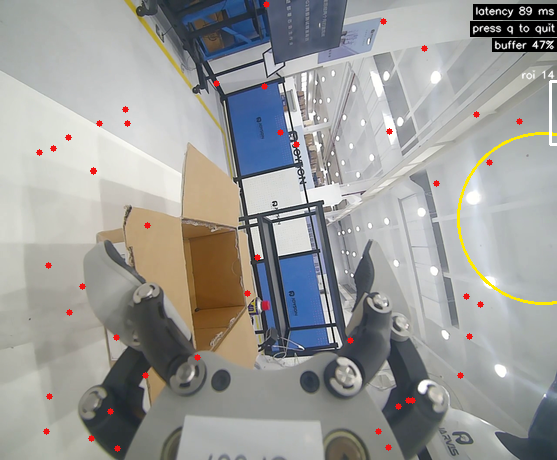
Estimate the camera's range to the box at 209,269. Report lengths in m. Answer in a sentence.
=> It's 0.62m away.
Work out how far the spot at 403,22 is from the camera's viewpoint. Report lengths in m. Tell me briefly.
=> Roughly 2.49m.
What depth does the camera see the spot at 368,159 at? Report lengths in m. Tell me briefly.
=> Roughly 5.13m.
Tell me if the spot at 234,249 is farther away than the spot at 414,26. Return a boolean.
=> False
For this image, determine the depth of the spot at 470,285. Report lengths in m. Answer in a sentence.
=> I'd say 3.63m.
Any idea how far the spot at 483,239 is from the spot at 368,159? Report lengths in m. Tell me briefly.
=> approx 2.90m
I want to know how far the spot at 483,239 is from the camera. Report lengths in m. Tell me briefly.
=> 3.35m.
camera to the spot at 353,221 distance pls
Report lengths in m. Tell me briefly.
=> Roughly 6.11m from the viewpoint.
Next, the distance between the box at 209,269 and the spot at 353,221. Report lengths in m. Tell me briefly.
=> Roughly 6.16m in a straight line.
